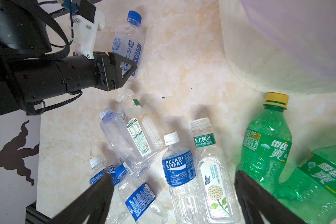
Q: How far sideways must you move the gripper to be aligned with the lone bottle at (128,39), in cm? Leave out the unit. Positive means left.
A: 10.5
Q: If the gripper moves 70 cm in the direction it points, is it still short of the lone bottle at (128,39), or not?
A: no
